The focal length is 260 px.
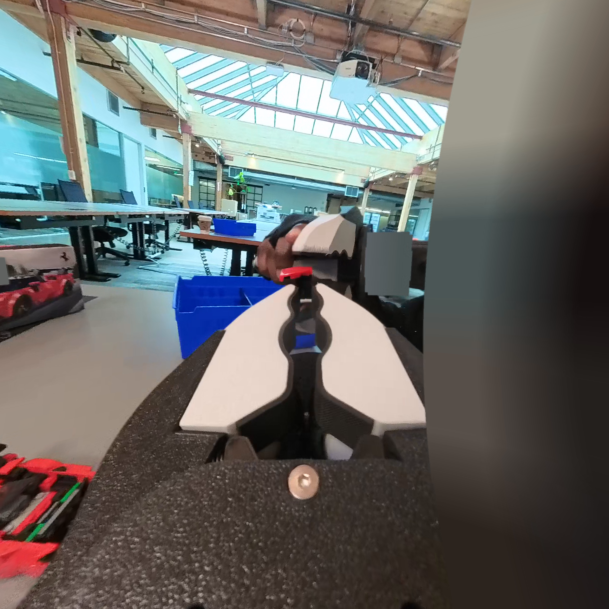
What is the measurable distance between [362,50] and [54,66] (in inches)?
152.46

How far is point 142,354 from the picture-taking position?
44.5 centimetres

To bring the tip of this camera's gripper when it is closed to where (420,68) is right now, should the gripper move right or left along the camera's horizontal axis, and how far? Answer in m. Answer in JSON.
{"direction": "right", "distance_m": 1.506}

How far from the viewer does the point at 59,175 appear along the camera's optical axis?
446.6 cm

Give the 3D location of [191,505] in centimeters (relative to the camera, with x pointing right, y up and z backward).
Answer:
(-2.1, -3.7, -4.7)

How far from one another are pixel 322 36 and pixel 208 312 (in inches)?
178.08

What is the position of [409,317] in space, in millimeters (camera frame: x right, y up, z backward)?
(150, -18, -363)

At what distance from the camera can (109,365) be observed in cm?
40.5

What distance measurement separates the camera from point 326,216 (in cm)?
16.5

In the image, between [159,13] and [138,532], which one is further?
[159,13]

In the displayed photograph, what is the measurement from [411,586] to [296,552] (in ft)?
0.058

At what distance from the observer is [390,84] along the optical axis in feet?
11.076

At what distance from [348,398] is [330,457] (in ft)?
0.883

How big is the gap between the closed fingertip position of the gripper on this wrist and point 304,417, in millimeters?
251

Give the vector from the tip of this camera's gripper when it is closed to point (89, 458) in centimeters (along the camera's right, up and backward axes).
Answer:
(-21.9, -16.5, -11.6)

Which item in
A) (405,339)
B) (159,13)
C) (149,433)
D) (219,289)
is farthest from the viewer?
(159,13)

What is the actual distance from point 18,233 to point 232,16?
4.684 m

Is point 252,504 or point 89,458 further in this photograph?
point 89,458

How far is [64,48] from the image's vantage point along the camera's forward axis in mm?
3158

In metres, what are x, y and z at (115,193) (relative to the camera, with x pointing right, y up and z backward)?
(-3.628, 2.139, -4.915)

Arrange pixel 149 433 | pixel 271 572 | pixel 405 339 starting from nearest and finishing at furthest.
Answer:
pixel 271 572 < pixel 149 433 < pixel 405 339

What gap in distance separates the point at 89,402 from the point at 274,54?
15.183ft

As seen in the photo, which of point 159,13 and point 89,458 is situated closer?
point 89,458

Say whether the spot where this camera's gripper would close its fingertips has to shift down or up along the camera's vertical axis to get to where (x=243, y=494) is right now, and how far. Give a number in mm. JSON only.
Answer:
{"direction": "down", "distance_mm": 44}

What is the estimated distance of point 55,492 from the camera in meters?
0.213

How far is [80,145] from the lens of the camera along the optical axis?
11.544 ft

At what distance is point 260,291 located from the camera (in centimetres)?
66.3
